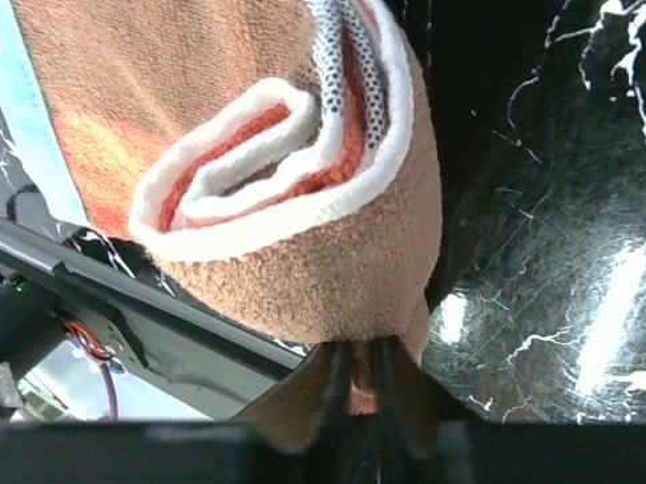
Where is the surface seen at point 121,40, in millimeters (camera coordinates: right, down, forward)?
(-56, -57, 153)

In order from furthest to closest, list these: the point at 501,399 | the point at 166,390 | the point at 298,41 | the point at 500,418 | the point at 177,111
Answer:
the point at 166,390 → the point at 501,399 → the point at 177,111 → the point at 298,41 → the point at 500,418

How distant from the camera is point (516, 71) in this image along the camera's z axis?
0.114m

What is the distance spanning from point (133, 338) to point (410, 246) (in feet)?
1.115

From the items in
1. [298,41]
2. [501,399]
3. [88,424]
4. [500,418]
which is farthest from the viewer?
[501,399]

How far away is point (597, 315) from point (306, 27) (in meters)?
0.112

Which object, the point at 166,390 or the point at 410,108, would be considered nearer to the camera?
the point at 410,108

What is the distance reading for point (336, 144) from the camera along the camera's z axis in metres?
0.096

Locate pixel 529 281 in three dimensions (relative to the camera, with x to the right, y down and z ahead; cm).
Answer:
(6.2, 1.2, 15.1)

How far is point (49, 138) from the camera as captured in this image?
0.196 meters

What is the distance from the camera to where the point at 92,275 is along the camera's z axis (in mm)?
374

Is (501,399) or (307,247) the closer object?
(307,247)

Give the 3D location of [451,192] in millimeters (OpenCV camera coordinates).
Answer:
(36, -14, 146)

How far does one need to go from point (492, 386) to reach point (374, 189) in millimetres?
131

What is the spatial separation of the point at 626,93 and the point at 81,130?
168mm

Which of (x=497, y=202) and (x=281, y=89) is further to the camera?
(x=497, y=202)

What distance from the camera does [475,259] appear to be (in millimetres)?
158

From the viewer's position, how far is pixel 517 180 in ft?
0.431

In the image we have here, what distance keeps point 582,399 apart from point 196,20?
0.168 meters

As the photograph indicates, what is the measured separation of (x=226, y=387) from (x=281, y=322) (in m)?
0.264

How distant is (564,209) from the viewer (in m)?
0.129

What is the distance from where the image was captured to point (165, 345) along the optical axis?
0.376 meters

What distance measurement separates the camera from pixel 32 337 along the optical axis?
0.414 meters
